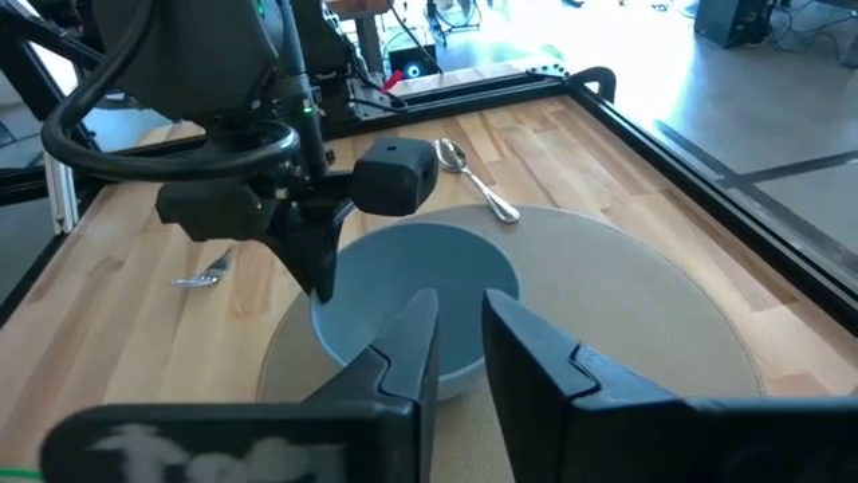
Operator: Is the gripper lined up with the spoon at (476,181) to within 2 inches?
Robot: No
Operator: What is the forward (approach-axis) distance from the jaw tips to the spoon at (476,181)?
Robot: 16.5 inches forward.
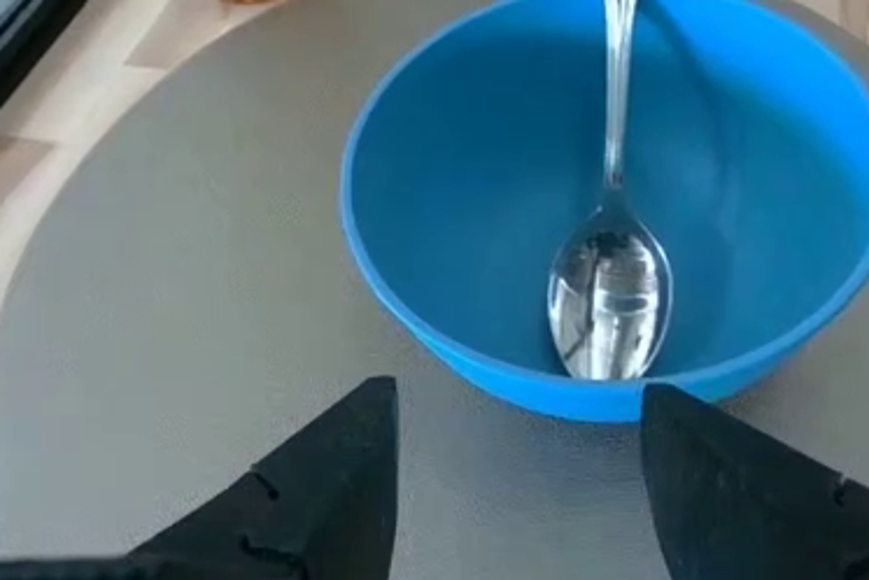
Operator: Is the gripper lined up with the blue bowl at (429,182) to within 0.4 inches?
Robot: No
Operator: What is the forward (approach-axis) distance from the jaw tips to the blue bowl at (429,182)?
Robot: 5.9 inches forward.
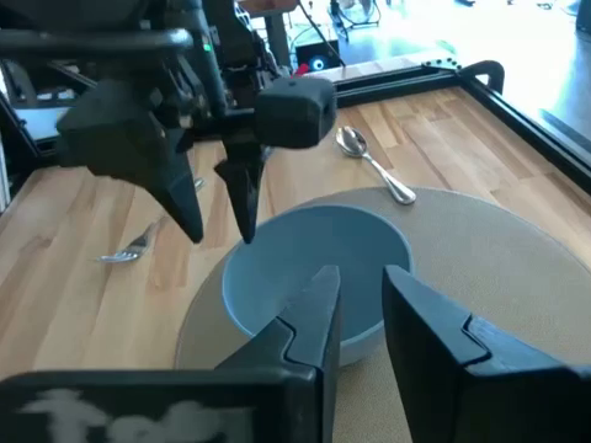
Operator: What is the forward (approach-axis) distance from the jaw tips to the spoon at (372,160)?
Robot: 16.9 inches forward.
